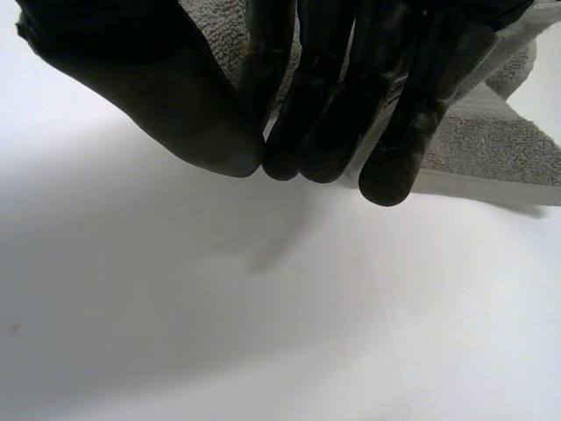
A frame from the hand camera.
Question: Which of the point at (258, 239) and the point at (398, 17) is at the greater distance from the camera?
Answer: The point at (258, 239) is further away.

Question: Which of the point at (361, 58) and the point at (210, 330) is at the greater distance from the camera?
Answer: The point at (210, 330) is further away.

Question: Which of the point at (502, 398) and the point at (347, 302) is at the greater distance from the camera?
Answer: The point at (502, 398) is further away.

